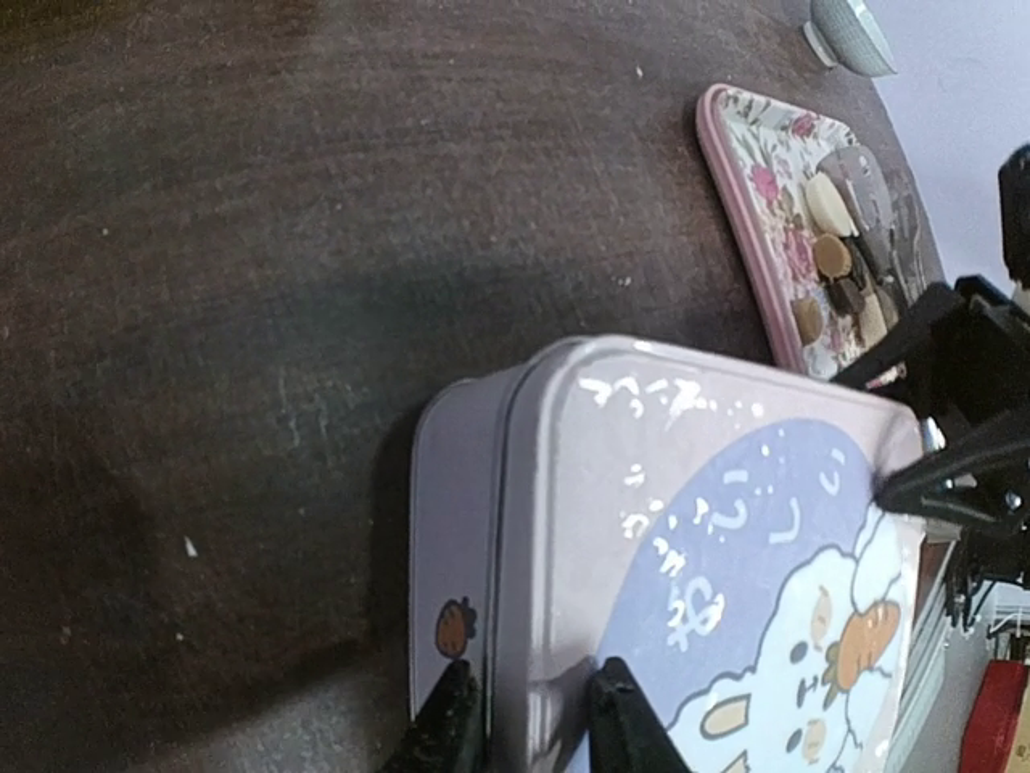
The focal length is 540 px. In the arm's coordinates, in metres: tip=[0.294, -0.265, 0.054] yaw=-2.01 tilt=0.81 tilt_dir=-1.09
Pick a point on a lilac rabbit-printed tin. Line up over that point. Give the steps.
Lilac rabbit-printed tin: pixel (655, 506)
Spot straight below the gripper: (534, 683)
Error right in the image ≈ 0.022 m
Error up in the image ≈ 0.033 m
Image right, in the arm's axes = (cos(yaw), sin(yaw)) = (cos(-2.01), sin(-2.01)) = (-0.425, -0.905)
Image up, in the arm's axes = (-sin(yaw), cos(yaw)) = (0.905, -0.425)
Move = error right × image right + error up × image up = 0.022 × (-0.425, -0.905) + 0.033 × (0.905, -0.425) = (0.021, -0.034) m
Goal = tip + move = (0.294, -0.265) + (0.021, -0.034) = (0.315, -0.299) m
Length of the move = √(0.021² + (-0.034)²) = 0.040 m
Lined up before the move (within 0.02 m)? 0.040 ≥ 0.02, so no
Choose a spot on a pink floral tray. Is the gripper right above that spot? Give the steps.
Pink floral tray: pixel (763, 145)
Spot straight below the gripper: (534, 683)
Error right in the image ≈ 0.173 m
Error up in the image ≈ 0.223 m
Image right, in the arm's axes = (cos(yaw), sin(yaw)) = (cos(-2.01), sin(-2.01)) = (-0.425, -0.905)
Image up, in the arm's axes = (-sin(yaw), cos(yaw)) = (0.905, -0.425)
Move = error right × image right + error up × image up = 0.173 × (-0.425, -0.905) + 0.223 × (0.905, -0.425) = (0.128, -0.251) m
Goal = tip + move = (0.294, -0.265) + (0.128, -0.251) = (0.422, -0.516) m
Length of the move = √(0.128² + (-0.251)²) = 0.282 m
Lined up (within 0.02 m)? 0.282 ≥ 0.02, so no
